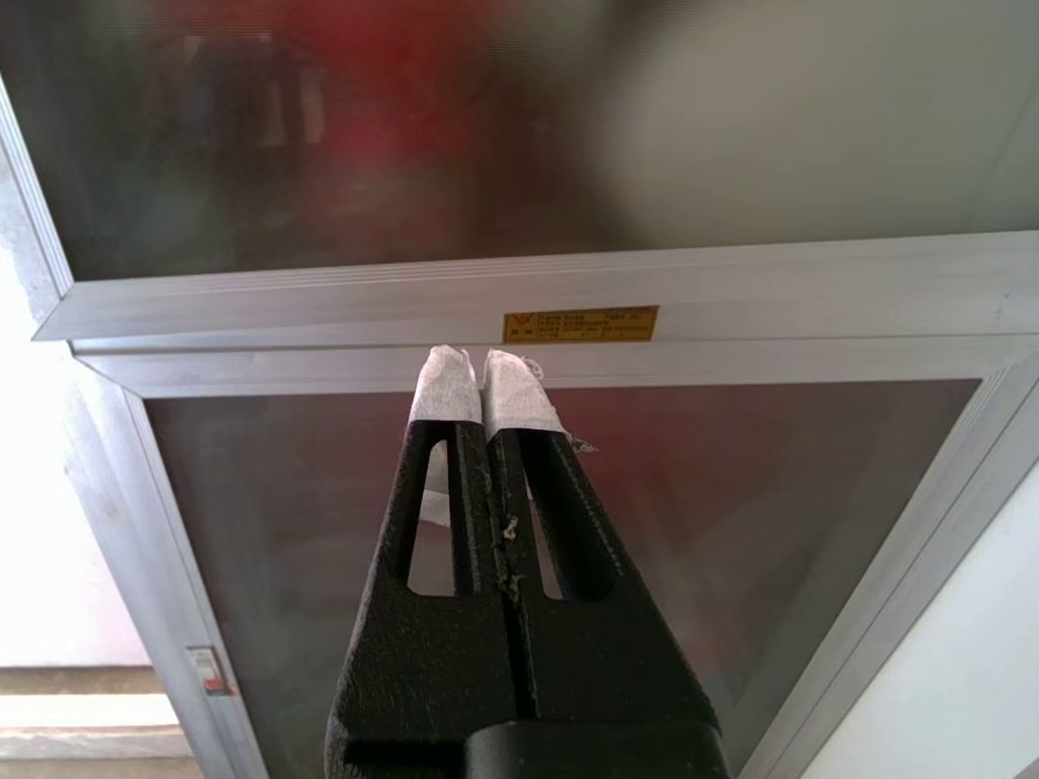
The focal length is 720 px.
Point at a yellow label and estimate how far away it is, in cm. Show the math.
Location: (580, 324)
Endpoints: (503, 327), (655, 323)
Apparent size = √((655 - 503)² + (327 - 323)²) = 152 px
Physical size ≈ 9.0 cm
Depth = focal length · physical size / apparent size = 720 · 9.0 / 152 = 42.6 cm
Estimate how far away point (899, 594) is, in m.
0.616
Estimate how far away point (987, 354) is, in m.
0.442
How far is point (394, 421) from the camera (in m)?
0.478
